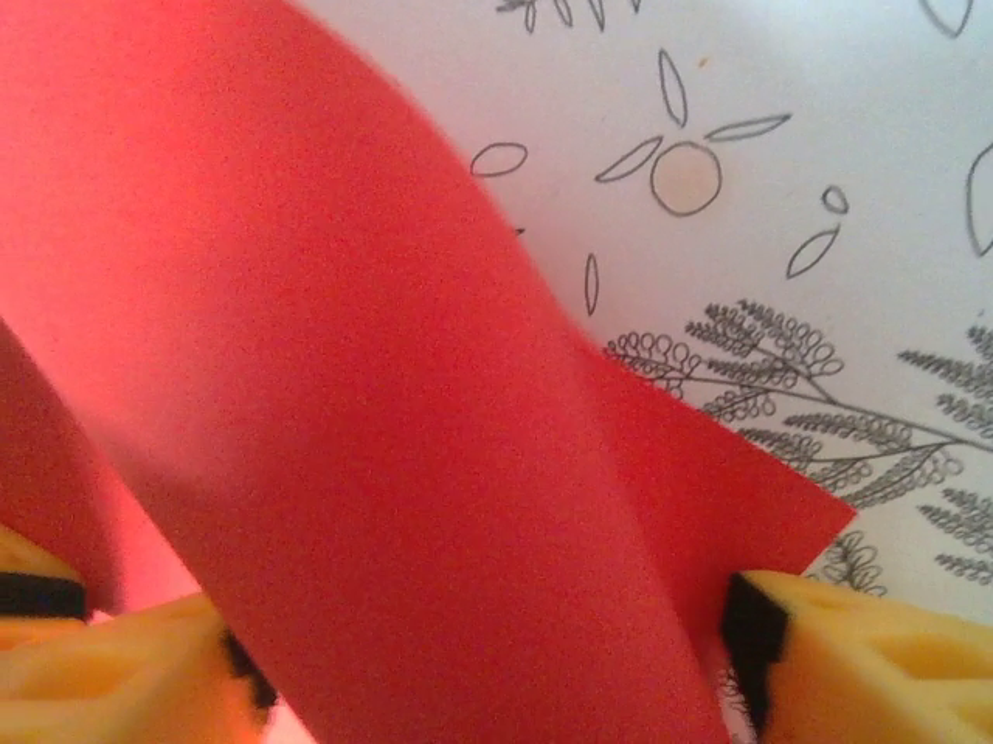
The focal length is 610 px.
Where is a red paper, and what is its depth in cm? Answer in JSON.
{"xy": [460, 533], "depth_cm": 7.9}
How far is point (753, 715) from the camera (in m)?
0.087
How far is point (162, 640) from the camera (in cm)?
7.0
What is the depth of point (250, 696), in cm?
8.0
